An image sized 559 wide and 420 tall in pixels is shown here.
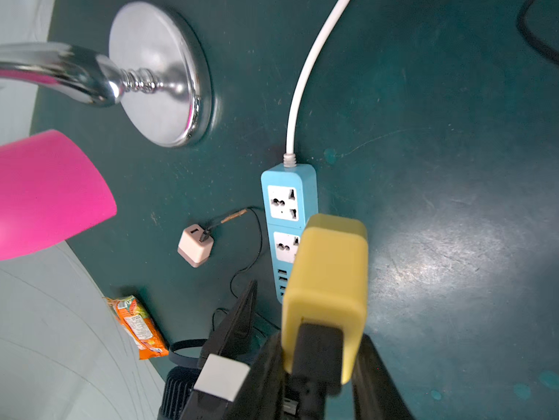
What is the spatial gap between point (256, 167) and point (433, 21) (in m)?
0.21

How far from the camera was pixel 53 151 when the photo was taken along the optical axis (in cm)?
22.2

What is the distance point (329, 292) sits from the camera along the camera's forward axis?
0.07m

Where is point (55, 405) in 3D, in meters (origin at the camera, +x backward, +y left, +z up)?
(-0.624, 0.496, -0.408)

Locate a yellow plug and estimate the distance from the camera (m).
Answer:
[325,283], 0.075 m

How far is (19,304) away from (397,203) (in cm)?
84.6

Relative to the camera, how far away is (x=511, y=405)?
22.6 centimetres

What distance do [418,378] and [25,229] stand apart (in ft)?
1.31

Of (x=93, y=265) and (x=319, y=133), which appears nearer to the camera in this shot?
(x=319, y=133)

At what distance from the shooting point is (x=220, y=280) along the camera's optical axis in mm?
416

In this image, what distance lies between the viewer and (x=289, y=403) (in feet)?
0.22

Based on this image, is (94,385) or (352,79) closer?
(352,79)

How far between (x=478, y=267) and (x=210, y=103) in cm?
32.5

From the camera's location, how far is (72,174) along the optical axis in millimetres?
225

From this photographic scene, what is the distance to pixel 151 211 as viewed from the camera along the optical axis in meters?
0.46

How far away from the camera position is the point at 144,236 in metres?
0.49

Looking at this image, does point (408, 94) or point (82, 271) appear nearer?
point (408, 94)

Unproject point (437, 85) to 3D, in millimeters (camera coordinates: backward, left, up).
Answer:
(-181, -125, 91)
